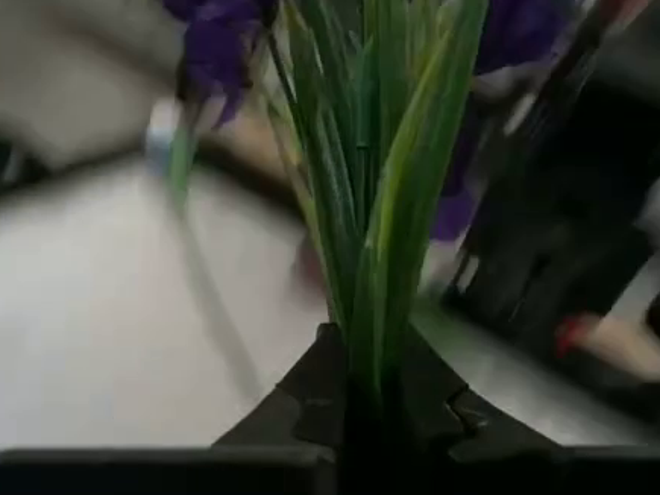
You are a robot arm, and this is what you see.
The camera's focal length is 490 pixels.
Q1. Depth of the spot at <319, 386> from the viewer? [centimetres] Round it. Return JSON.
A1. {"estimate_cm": 7}

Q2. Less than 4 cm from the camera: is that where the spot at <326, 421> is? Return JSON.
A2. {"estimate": false}

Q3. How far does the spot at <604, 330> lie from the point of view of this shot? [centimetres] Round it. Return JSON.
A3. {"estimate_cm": 48}

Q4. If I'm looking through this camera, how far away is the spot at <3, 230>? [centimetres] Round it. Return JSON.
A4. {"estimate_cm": 36}

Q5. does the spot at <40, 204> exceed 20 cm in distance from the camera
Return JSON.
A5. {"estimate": true}

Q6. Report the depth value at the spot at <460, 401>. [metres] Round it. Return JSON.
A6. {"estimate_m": 0.07}

